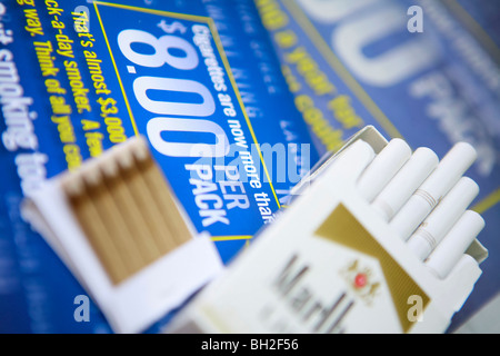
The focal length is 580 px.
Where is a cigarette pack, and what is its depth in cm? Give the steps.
Position in the image: (336, 267)
Opposite edges: (169, 325), (476, 240)
Size in pixels = √((476 − 169)² + (325 − 240)²) = 319 px
Real size ≈ 8.6 cm
Distance = focal length × real size ÷ size in pixels = 580 × 8.6 ÷ 319 = 15.6 cm
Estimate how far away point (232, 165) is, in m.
0.210
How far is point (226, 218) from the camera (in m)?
0.199
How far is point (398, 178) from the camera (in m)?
0.181
